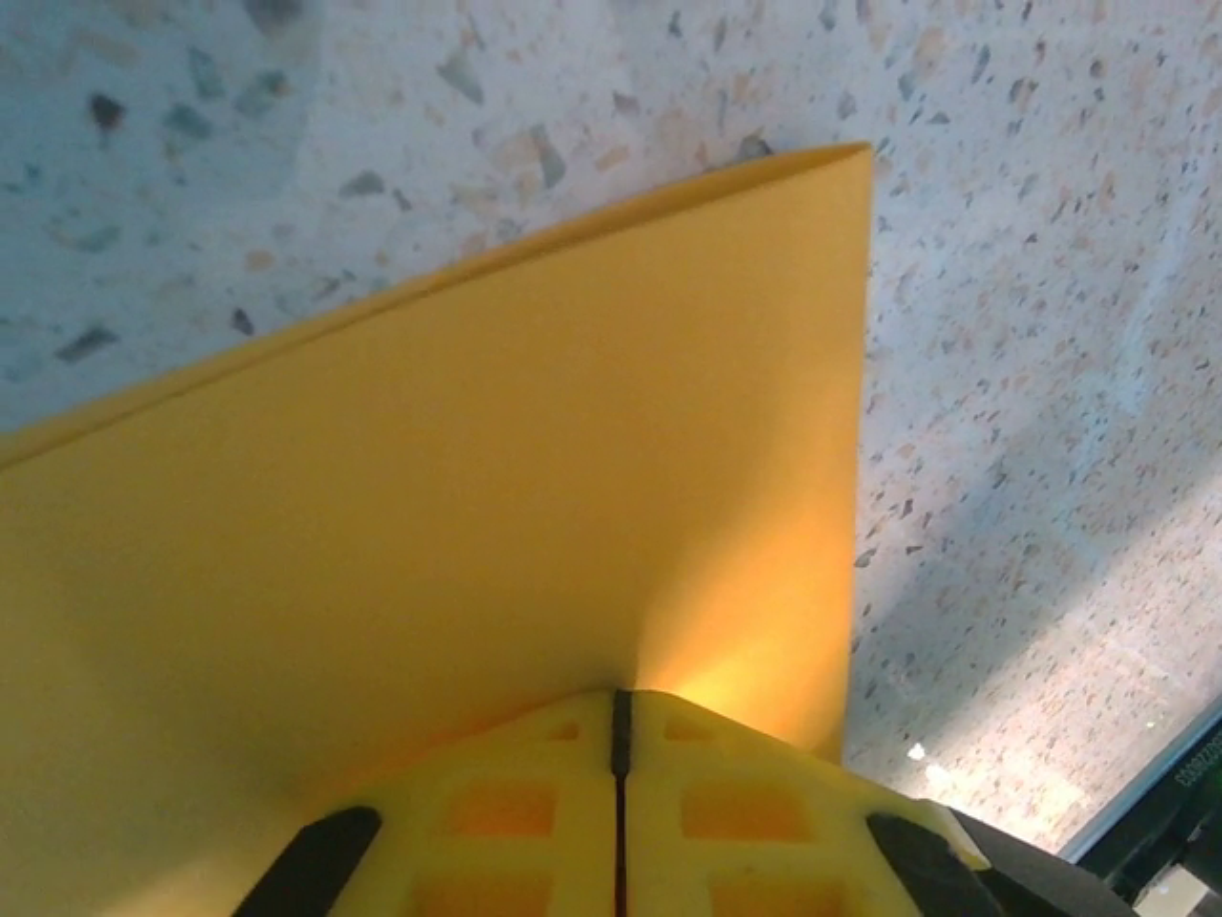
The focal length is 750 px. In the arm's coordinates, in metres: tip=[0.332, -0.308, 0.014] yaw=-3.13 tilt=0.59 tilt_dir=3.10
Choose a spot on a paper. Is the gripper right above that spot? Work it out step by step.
Paper: at (548, 472)
Where the gripper would land: (615, 723)
Gap right in the image ≈ -0.008 m
Gap up in the image ≈ 0.040 m
Image right, in the arm's axes = (cos(yaw), sin(yaw)) = (cos(-3.13), sin(-3.13)) = (-1.000, -0.012)
Image up, in the arm's axes = (-sin(yaw), cos(yaw)) = (0.012, -1.000)
Move = gap right × image right + gap up × image up = -0.008 × (-1.000, -0.012) + 0.040 × (0.012, -1.000) = (0.008, -0.040) m
New position = tip + move = (0.332, -0.308) + (0.008, -0.040) = (0.340, -0.348) m
Distance to move = √(0.008² + (-0.040)²) = 0.041 m
Lined up (within 0.02 m)? 0.041 ≥ 0.02, so no
